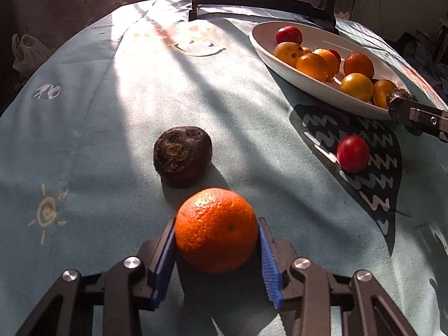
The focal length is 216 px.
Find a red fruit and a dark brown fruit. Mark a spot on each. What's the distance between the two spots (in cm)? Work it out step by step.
Red fruit: at (352, 153), depth ≈ 14.7 cm
Dark brown fruit: at (181, 155), depth ≈ 13.8 cm
Difference across the image ≈ 13.1 cm
Depth difference = 14.7 − 13.8 = 0.9 cm
Straight-line distance = √(difference across the image² + depth difference²) = √(13.1² + 0.9²) = 13.1 cm
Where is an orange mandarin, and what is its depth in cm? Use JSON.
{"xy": [216, 229], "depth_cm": 9.4}
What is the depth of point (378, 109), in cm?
16.1
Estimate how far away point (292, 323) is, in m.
0.09
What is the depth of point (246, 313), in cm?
9.8
